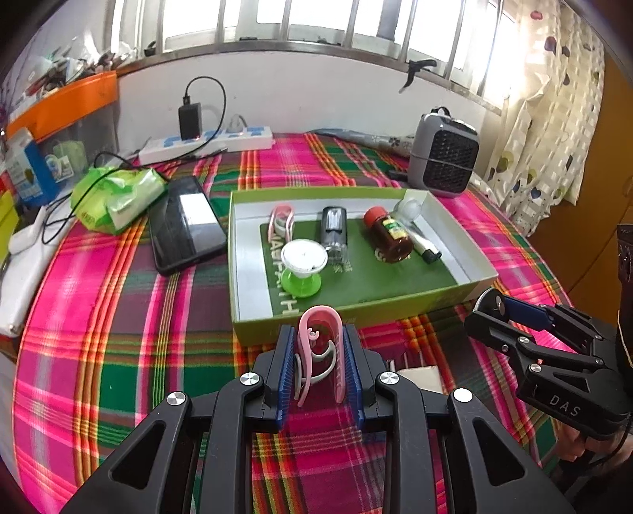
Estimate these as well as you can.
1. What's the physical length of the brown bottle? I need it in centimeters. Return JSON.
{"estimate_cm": 6.0}
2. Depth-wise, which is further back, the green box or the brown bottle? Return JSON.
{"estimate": "brown bottle"}
